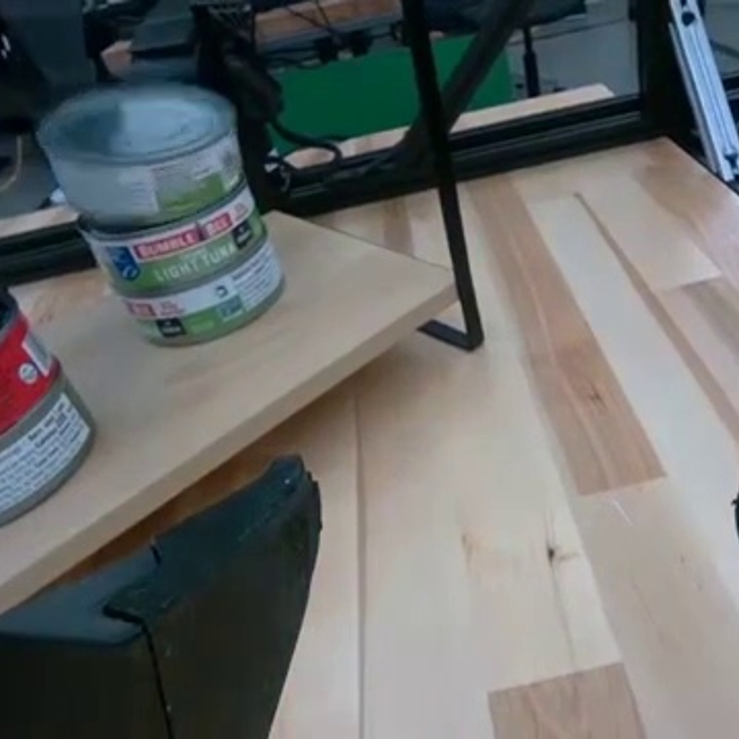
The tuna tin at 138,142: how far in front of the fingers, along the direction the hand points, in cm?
21.4 centimetres.
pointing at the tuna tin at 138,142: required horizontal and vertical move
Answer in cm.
Left: 15.7 centimetres and up: 5.3 centimetres.
